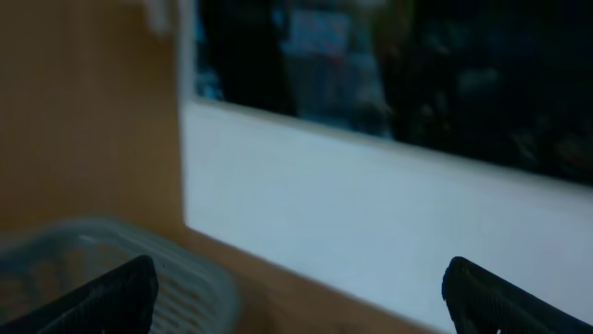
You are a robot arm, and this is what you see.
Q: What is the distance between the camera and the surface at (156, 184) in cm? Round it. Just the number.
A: 72
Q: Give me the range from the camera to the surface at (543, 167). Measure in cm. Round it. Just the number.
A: 50
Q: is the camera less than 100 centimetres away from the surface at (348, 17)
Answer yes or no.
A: yes
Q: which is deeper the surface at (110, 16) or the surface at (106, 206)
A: surface at (106, 206)
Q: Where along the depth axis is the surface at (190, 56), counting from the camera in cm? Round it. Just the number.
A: 69
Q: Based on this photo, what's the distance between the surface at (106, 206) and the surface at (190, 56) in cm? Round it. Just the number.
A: 38
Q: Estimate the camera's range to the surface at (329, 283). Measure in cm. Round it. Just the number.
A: 73
